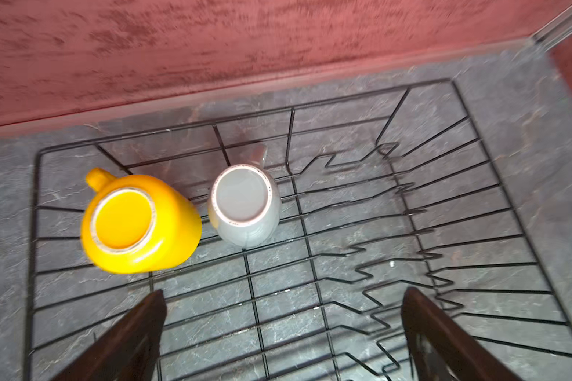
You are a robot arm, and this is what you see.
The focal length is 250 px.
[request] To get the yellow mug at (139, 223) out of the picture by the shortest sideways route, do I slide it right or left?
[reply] left
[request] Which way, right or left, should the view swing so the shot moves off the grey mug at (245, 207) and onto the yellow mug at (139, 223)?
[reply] left
